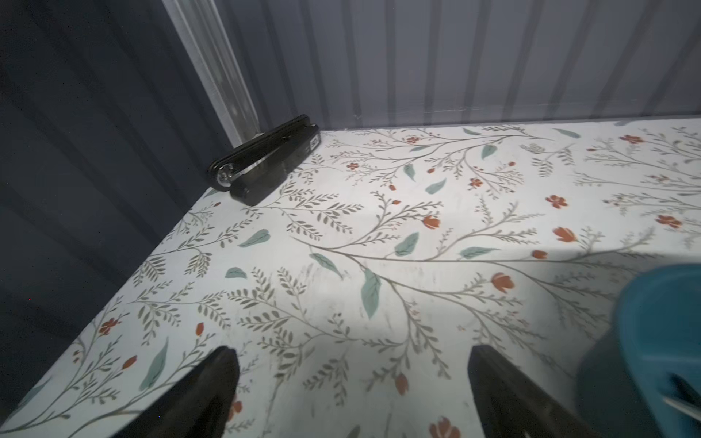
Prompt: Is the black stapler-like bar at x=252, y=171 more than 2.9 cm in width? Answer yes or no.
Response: Yes

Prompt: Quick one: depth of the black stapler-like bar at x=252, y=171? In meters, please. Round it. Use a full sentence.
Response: The black stapler-like bar at x=252, y=171 lies at roughly 0.29 m from the camera.

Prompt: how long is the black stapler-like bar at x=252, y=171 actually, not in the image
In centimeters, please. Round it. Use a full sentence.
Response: Judging from the image, the black stapler-like bar at x=252, y=171 is about 14 cm long.

